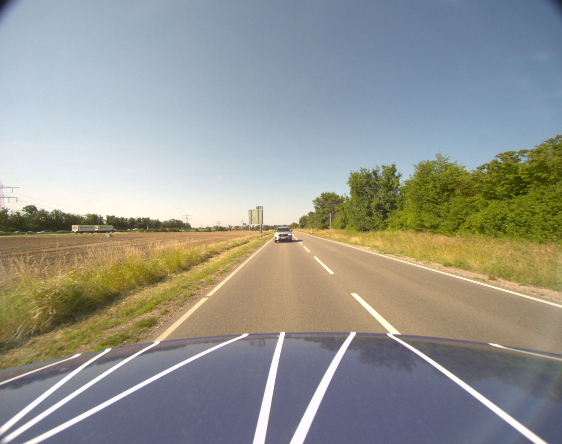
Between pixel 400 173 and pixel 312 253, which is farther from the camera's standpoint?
pixel 400 173

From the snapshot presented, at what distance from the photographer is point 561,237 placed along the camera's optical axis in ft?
22.8

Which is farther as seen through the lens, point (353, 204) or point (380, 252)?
point (353, 204)

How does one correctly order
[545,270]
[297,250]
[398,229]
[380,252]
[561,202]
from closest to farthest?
[545,270]
[561,202]
[380,252]
[297,250]
[398,229]

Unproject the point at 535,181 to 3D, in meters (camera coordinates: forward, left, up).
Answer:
(8.25, -10.14, 1.60)

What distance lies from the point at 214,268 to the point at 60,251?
22302mm

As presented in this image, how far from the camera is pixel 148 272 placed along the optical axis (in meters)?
6.97

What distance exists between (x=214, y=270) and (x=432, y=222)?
12975 millimetres

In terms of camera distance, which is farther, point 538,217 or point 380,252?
point 380,252

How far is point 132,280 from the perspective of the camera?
20.3ft

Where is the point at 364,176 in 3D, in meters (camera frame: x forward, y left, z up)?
(21.94, -8.75, 4.69)

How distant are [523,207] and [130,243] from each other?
113 ft

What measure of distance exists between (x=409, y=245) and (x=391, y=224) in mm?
8683

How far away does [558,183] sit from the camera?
762 centimetres

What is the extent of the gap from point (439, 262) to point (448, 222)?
544cm

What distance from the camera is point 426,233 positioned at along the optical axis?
14.4 meters

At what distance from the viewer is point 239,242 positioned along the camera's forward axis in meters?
21.1

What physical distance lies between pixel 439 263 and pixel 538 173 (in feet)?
16.7

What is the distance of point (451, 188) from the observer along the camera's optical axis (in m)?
12.3

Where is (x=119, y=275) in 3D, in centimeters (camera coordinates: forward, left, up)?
(627, 486, -163)

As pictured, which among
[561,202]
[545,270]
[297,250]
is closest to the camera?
[545,270]

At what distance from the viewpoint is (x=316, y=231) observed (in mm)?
43662

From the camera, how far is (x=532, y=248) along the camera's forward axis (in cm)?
764
